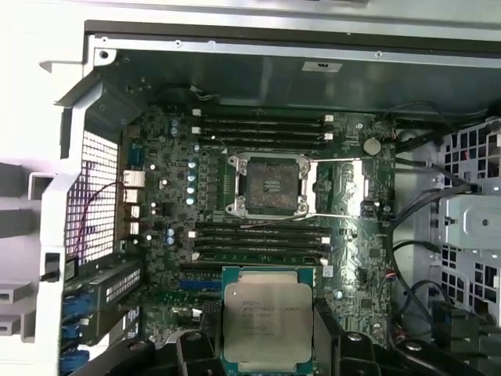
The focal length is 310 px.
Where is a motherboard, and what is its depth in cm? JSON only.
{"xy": [249, 187], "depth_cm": 35.6}
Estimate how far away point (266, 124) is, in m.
0.358
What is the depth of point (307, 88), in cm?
30.0
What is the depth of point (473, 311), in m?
0.311
